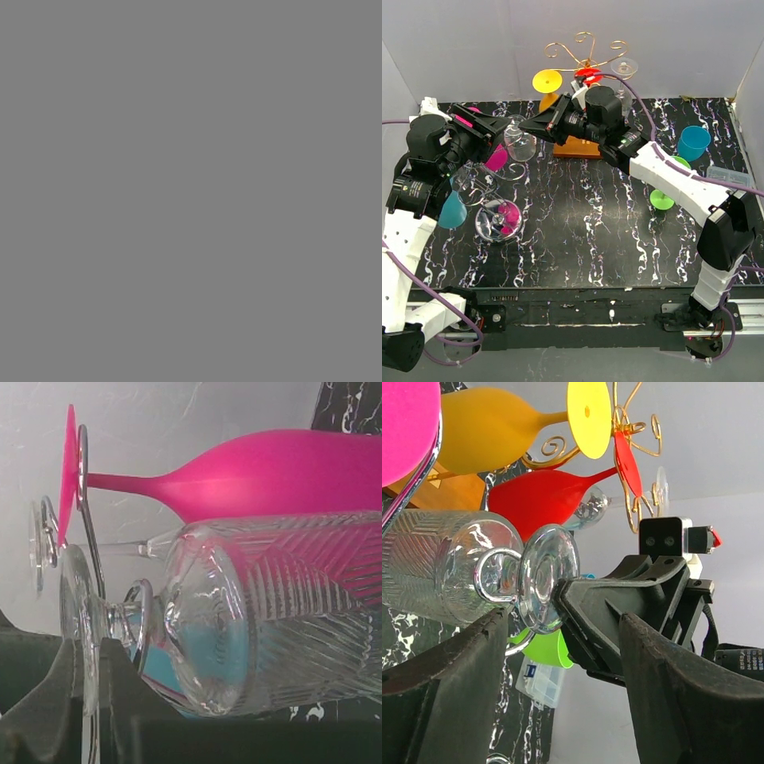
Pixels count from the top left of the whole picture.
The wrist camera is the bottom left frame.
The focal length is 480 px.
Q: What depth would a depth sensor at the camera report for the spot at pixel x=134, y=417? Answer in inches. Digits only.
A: 23.5
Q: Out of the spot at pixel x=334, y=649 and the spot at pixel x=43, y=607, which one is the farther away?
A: spot at pixel x=43, y=607
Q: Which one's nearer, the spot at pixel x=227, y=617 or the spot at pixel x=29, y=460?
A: spot at pixel x=227, y=617
